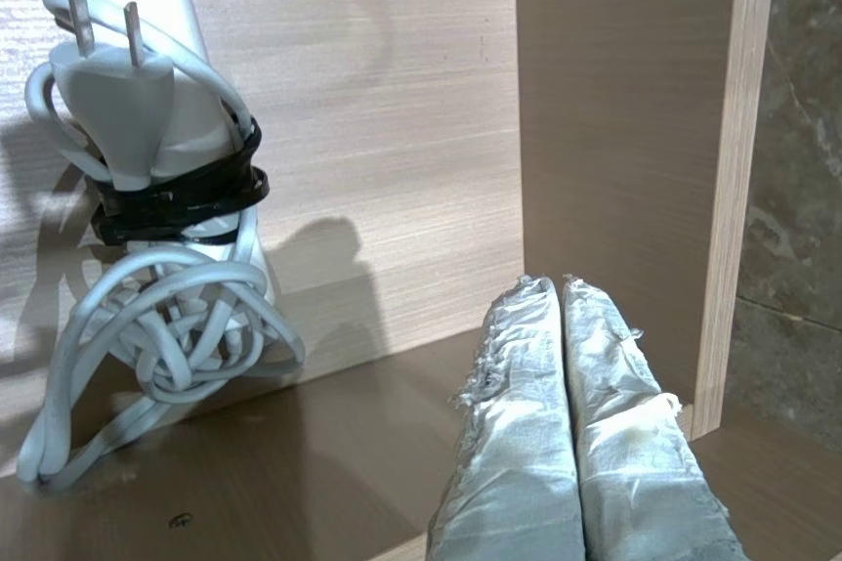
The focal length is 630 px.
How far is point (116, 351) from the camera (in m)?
0.212
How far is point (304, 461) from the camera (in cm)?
22.5
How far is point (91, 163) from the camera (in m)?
0.181
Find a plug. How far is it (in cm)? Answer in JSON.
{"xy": [115, 82], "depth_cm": 15.7}
